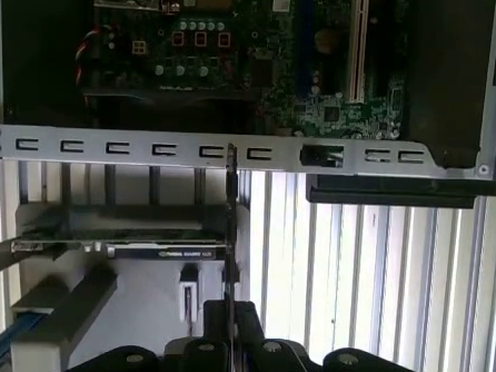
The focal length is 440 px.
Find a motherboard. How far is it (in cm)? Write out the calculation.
Position in the image: (276, 15)
Endpoints: (93, 17), (407, 23)
Span in pixels = √((407 - 93)² + (23 - 17)²) = 314 px
True span ≈ 24.5 cm
Distance = focal length × true span / span in pixels = 440 × 24.5 / 314 = 34.3 cm
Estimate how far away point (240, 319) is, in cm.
14.2
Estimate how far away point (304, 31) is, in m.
0.345
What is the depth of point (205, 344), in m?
0.116
